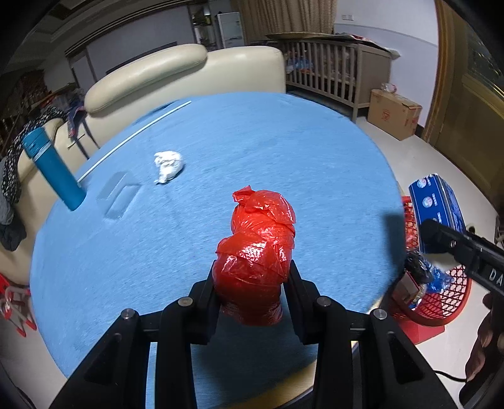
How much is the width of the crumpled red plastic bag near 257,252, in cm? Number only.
3.9
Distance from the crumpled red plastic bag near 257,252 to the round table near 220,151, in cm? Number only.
28.6
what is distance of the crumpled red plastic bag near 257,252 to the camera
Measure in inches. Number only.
3.5
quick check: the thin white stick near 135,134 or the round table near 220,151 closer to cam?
round table
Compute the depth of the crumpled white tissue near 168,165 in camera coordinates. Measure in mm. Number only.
283
